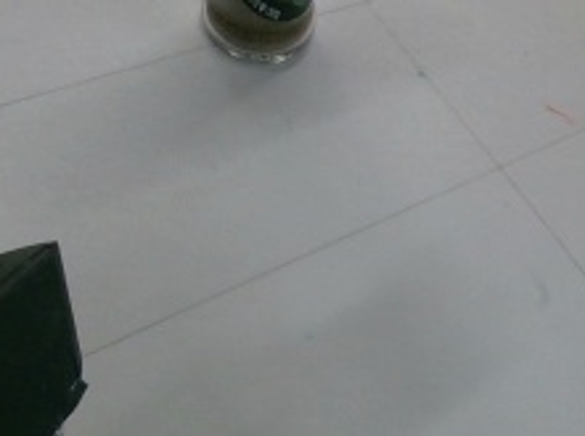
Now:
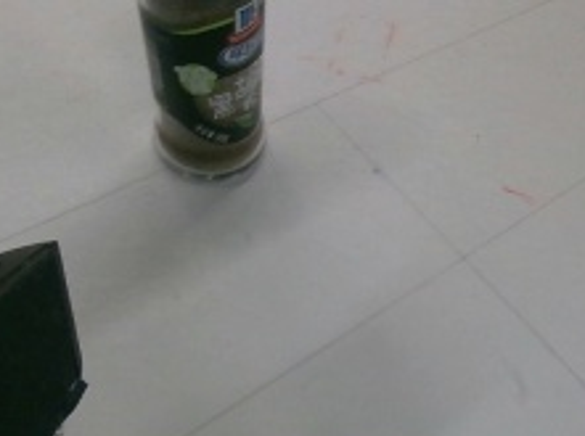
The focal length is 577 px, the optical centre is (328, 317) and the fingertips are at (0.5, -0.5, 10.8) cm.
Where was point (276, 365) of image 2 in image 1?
[305, 244]
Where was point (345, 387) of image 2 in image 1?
[371, 272]
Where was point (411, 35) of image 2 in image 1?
out of view
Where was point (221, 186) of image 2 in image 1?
[264, 68]
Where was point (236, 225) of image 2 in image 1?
[277, 108]
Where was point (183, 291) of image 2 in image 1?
[219, 164]
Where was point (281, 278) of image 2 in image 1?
[317, 164]
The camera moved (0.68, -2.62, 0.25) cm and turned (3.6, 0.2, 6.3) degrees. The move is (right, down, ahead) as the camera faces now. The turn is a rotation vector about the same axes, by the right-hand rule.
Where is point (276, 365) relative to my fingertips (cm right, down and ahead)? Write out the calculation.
Same point in image 1: (305, 244)
Lens distortion: small
With the camera's turn undone = (305, 244) rotated by (-3.6, -0.2, -6.3) degrees = (297, 284)
Disparity in y = 284 − 365 = -81 px
Pixels from centre = 284 − 317 = -33 px
Depth = (focal length × move down − pixels from centre × move ahead) / disparity = (577 × (-2.62) − (-33) × 0.25) / (-81) = (-1511.74 − (-8.25)) / (-81) = -1503.49 / (-81) = 18.6 cm
Right of the camera = (x − centre x) × depth / focal length = (276 − 328) × 18.6 / 577 = -1.7 cm
Down from the camera = (y − centre y) × depth / focal length = (365 − 317) × 18.6 / 577 = 1.5 cm
Offset = (right, down, depth) − fingertips = (-1.7, 1.5, 18.6) − (0.5, -0.5, 10.8) = (-2.2, 2.0, 7.8) cm
Between the fingers? no
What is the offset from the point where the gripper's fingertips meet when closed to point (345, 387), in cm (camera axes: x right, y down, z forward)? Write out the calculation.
Same point in image 1: (371, 272)
Lens distortion: small
With the camera's turn undone = (371, 272) rotated by (-3.6, -0.2, -6.3) degrees = (366, 304)
Disparity in y = 304 − 387 = -83 px
Pixels from centre = 304 − 317 = -13 px
Depth = (focal length × move down − pixels from centre × move ahead) / disparity = (577 × (-2.62) − (-13) × 0.25) / (-83) = (-1511.74 − (-3.25)) / (-83) = -1508.49 / (-83) = 18.2 cm
Right of the camera = (x − centre x) × depth / focal length = (345 − 328) × 18.2 / 577 = 0.5 cm
Down from the camera = (y − centre y) × depth / focal length = (387 − 317) × 18.2 / 577 = 2.2 cm
Offset = (right, down, depth) − fingertips = (0.5, 2.2, 18.2) − (0.5, -0.5, 10.8) = (0.0, 2.7, 7.4) cm
Between the fingers? no
